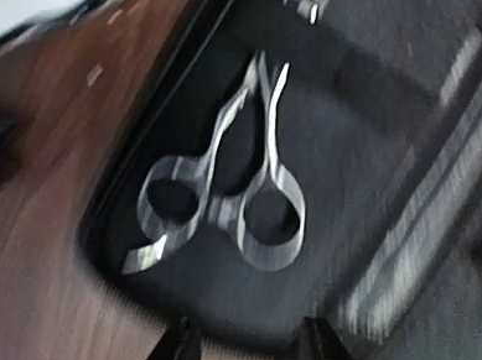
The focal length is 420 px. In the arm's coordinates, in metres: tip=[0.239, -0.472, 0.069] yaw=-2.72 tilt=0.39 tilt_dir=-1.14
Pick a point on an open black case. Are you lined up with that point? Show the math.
Open black case: at (434, 60)
Where the gripper would land: (251, 267)
Offset right in the picture ≈ 0.063 m
Offset up in the picture ≈ 0.072 m
Picture right, in the arm's axes = (cos(yaw), sin(yaw)) = (cos(-2.72), sin(-2.72)) = (-0.912, -0.409)
Picture up, in the arm's axes = (-sin(yaw), cos(yaw)) = (0.409, -0.912)
Move = offset right × picture right + offset up × picture up = 0.063 × (-0.912, -0.409) + 0.072 × (0.409, -0.912) = (-0.028, -0.091) m
New position = tip + move = (0.239, -0.472) + (-0.028, -0.091) = (0.211, -0.563) m
Length of the move = √((-0.028)² + (-0.091)²) = 0.095 m
Lined up (within 0.02 m)? 0.095 ≥ 0.02, so no
